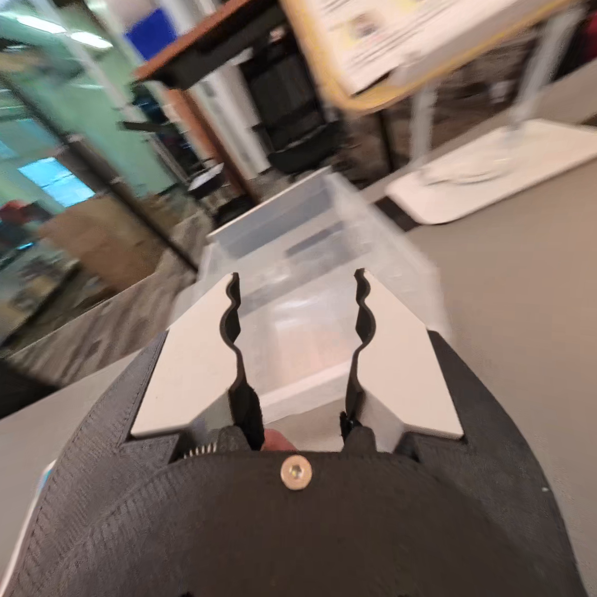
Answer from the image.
(1) What's the spatial distance between the spot at pixel (111, 306) and the spot at pixel (6, 166)?
1: 5.17 m
2: 2.08 m
3: 1.32 m
4: 3.28 m
Solution: 4: 3.28 m
(2) Length of the straight line joining the spot at pixel (295, 128) and the spot at pixel (88, 260)?
1: 1.79 m
2: 2.61 m
Solution: 2: 2.61 m
(3) Estimate how far from the lens the spot at pixel (88, 260) is.
1: 2.76 m
2: 1.37 m
3: 5.59 m
Solution: 1: 2.76 m
(4) distance from camera to the spot at pixel (6, 166)?
1: 1.17 m
2: 2.13 m
3: 3.87 m
Solution: 3: 3.87 m
(5) the depth at the spot at pixel (195, 75)?
1: 0.69 m
2: 1.15 m
Solution: 2: 1.15 m
(6) Work out how far the spot at pixel (295, 128) is from the camera's viewpoint.
1: 1.86 m
2: 0.95 m
Solution: 1: 1.86 m
(7) How far does the spot at pixel (146, 315) lie from the point of view of this shot?
1: 2.36 m
2: 1.15 m
Solution: 1: 2.36 m
(8) Compute the depth of the spot at pixel (111, 306) in camera coordinates.
1: 2.95 m
2: 1.74 m
Solution: 1: 2.95 m
